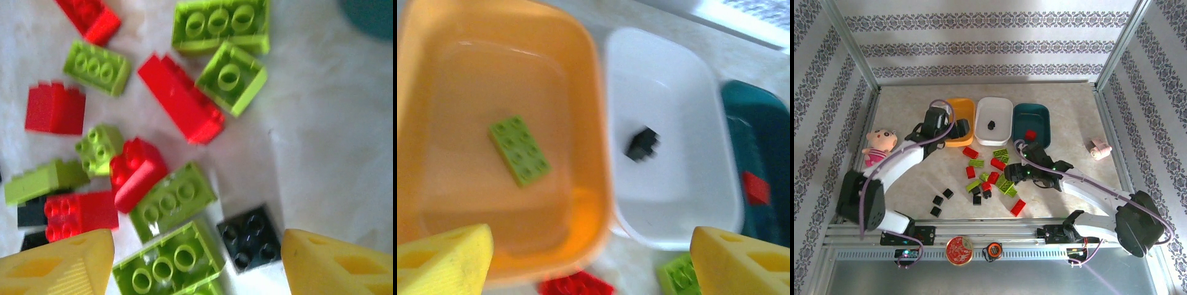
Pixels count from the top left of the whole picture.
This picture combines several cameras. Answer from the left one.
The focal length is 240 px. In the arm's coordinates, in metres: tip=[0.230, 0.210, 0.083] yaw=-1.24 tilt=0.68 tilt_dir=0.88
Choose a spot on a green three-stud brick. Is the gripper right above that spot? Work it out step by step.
Green three-stud brick: pixel (169, 264)
Going straight down, the gripper lands at: (233, 218)
Offset right in the picture ≈ -0.034 m
Offset up in the picture ≈ -0.025 m
Picture right, in the arm's axes = (cos(yaw), sin(yaw)) = (cos(-1.24), sin(-1.24)) = (0.325, -0.946)
Picture up, in the arm's axes = (-sin(yaw), cos(yaw)) = (0.946, 0.325)
Move = offset right × picture right + offset up × picture up = -0.034 × (0.325, -0.946) + (-0.025) × (0.946, 0.325) = (-0.035, 0.024) m
Goal = tip + move = (0.230, 0.210) + (-0.035, 0.024) = (0.195, 0.234) m
Distance to move = √((-0.035)² + 0.024²) = 0.042 m
Lined up (within 0.02 m)? 0.042 ≥ 0.02, so no
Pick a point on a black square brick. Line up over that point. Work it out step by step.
Black square brick: pixel (250, 236)
Going straight down, the gripper lands at: (233, 218)
Offset right in the picture ≈ 0.011 m
Offset up in the picture ≈ -0.009 m
Picture right, in the arm's axes = (cos(yaw), sin(yaw)) = (cos(-1.24), sin(-1.24)) = (0.325, -0.946)
Picture up, in the arm's axes = (-sin(yaw), cos(yaw)) = (0.946, 0.325)
Move = offset right × picture right + offset up × picture up = 0.011 × (0.325, -0.946) + (-0.009) × (0.946, 0.325) = (-0.005, -0.013) m
Goal = tip + move = (0.230, 0.210) + (-0.005, -0.013) = (0.225, 0.197) m
Distance to move = √((-0.005)² + (-0.013)²) = 0.014 m
Lined up to begin with (within 0.02 m)? 0.014 < 0.02, so yes
